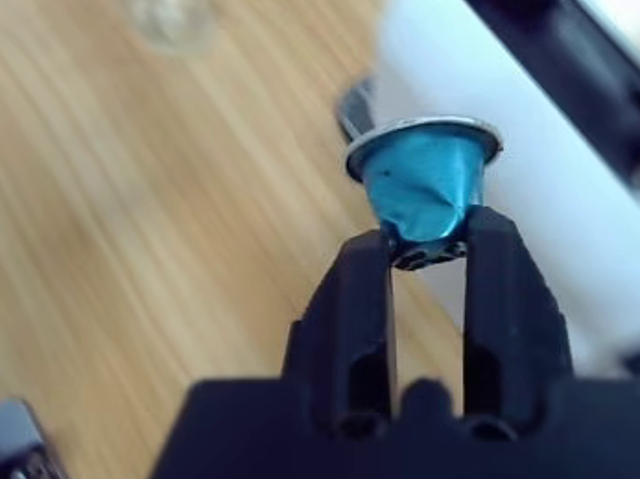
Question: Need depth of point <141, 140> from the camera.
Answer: 466 mm

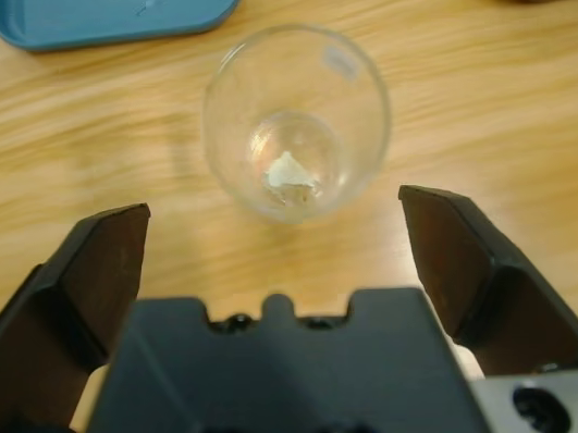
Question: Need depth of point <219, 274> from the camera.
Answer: 202 mm

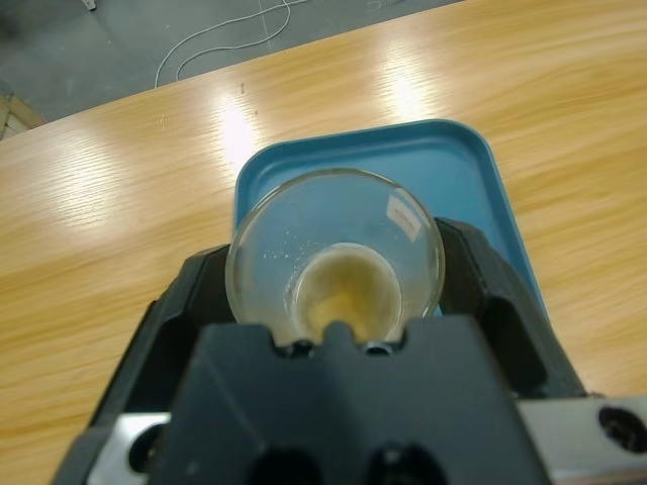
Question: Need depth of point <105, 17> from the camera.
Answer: 1806 mm

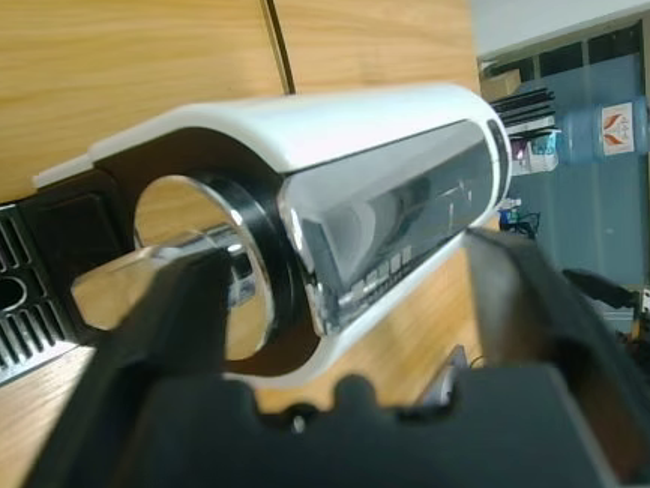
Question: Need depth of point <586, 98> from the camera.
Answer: 2609 mm

